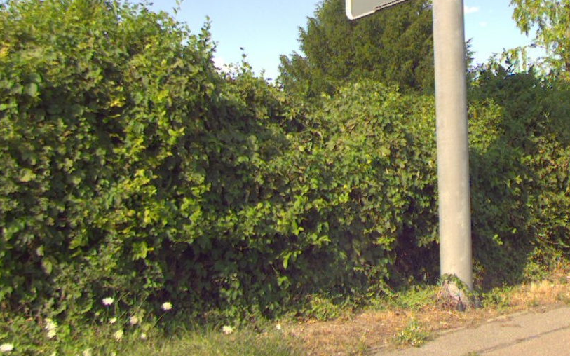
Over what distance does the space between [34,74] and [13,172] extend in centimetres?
63

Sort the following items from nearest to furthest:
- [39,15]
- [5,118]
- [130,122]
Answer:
[5,118] < [130,122] < [39,15]

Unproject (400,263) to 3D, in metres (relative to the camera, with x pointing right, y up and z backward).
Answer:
(1.21, -0.86, -7.19)

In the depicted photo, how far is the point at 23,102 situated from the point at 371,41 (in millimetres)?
13950

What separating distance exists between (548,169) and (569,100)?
55.6 inches

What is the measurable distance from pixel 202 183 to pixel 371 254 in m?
1.98

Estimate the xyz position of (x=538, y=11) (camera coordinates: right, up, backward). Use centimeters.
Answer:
(635, 400, -1687)

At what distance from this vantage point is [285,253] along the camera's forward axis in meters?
5.63

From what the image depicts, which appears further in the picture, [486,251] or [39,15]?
[486,251]

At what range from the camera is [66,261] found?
4711 mm

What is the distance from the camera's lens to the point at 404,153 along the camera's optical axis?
6.85 metres

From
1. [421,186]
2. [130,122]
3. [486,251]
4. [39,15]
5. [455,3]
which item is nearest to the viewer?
[130,122]

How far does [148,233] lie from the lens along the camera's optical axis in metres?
5.07

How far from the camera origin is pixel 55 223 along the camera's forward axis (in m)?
4.89

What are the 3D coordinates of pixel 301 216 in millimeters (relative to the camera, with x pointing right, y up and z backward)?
(143, -314, -5844)

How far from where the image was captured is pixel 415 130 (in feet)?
24.3

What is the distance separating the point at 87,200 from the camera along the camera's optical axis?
15.9 ft

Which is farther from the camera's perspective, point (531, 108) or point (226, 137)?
point (531, 108)

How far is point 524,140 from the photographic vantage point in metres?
8.05

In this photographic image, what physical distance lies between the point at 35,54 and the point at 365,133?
3.10m

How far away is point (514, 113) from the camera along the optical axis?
26.8 feet

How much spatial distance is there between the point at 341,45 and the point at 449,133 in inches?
484

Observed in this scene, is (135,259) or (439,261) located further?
(439,261)
